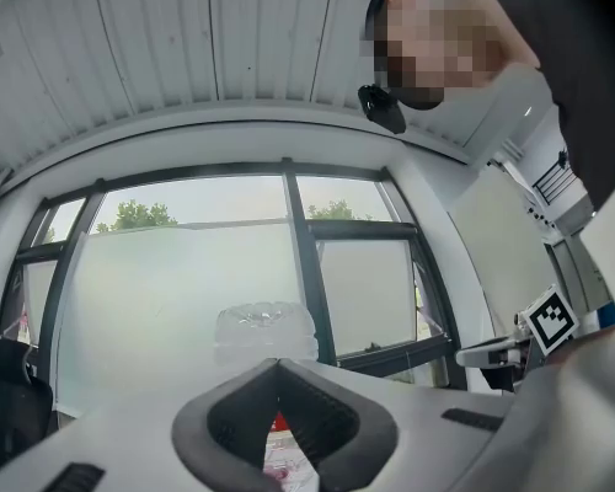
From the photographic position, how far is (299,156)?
144.5 centimetres

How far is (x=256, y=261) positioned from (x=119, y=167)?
1428 mm

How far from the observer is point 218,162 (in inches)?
51.60

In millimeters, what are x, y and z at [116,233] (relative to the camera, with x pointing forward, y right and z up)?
(885, -1299, 137)

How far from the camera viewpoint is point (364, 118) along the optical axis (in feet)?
4.443

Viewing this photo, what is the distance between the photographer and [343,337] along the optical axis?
0.949 meters

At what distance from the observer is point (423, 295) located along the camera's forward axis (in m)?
1.224

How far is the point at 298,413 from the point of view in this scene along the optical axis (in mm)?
72

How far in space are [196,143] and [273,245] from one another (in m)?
0.957

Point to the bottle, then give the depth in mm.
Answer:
[266,331], 313 mm

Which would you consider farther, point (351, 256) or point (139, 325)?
point (351, 256)

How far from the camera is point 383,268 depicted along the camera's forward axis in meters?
1.235

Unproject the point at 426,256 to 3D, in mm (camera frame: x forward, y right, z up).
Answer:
(1250, 849, -56)

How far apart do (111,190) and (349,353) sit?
2.179 metres

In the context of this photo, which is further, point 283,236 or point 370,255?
point 370,255

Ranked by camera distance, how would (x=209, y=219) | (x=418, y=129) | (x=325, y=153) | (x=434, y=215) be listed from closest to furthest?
(x=209, y=219) < (x=434, y=215) < (x=325, y=153) < (x=418, y=129)

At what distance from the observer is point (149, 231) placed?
950 millimetres

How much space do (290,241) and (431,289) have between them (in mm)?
1004
